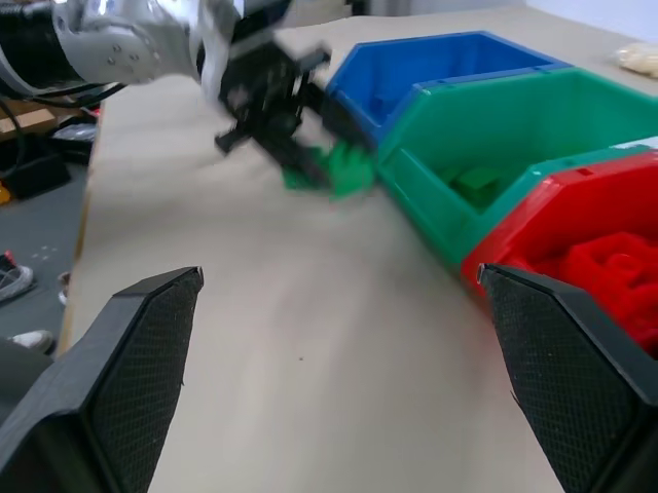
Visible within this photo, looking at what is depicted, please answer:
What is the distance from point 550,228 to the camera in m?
0.20

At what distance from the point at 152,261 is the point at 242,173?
11.5 centimetres

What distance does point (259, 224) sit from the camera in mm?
293

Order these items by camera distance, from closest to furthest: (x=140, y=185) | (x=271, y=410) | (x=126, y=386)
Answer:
(x=126, y=386) → (x=271, y=410) → (x=140, y=185)

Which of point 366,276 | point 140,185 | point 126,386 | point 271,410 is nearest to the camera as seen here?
point 126,386

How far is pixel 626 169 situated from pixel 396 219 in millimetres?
138

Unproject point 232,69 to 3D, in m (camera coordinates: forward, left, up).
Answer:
(0.253, 0.057, 0.110)

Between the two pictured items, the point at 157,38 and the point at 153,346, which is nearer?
the point at 153,346

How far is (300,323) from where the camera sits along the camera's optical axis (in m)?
0.23

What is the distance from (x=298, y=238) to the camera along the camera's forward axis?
0.28 metres

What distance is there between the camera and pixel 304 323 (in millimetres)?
232

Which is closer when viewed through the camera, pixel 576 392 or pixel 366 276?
pixel 576 392

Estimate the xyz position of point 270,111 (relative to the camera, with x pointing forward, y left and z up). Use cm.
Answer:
(26.5, 3.4, 8.8)

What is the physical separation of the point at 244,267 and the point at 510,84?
0.740 ft

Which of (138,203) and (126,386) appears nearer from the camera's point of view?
(126,386)

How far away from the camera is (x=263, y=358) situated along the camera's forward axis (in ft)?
0.71

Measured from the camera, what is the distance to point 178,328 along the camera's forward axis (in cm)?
8.5

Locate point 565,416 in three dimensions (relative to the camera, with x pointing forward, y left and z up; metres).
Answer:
(0.069, -0.042, -0.030)

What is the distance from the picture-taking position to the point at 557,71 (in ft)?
0.98

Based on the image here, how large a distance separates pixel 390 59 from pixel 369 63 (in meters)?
0.02

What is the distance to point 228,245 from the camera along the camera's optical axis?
0.906ft

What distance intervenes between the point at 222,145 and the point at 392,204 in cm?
12.9

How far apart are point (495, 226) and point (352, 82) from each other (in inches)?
8.72
